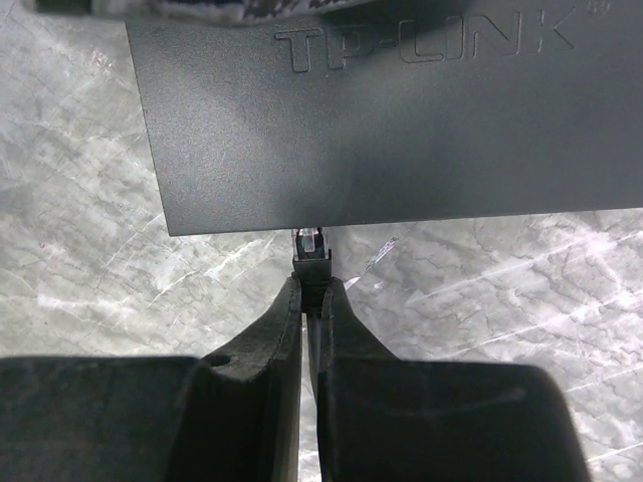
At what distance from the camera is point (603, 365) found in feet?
0.524

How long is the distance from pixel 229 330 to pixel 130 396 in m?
0.135

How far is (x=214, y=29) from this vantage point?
10.4cm

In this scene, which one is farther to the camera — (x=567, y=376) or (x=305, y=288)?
(x=567, y=376)

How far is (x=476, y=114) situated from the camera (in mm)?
109

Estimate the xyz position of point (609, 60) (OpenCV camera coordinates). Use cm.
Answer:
(7.4, -4.7, 10.4)

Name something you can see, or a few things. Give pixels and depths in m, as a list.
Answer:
- matte-black switch box [402, 121]: 0.110 m

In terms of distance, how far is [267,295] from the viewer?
0.156 meters

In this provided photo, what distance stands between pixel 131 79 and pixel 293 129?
0.065m

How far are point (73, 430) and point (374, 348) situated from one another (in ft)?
0.195

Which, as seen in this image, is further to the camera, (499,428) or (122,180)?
(122,180)

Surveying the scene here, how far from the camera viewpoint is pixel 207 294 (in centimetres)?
15.7

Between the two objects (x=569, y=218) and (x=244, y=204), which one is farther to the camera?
(x=569, y=218)

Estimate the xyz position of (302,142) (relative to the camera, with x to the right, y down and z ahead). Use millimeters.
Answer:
(-7, -28, 113)

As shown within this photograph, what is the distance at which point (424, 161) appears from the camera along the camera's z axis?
0.373 feet

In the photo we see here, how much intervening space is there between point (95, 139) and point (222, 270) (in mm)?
65

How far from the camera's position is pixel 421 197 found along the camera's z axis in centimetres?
11.8

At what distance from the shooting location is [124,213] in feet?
0.486
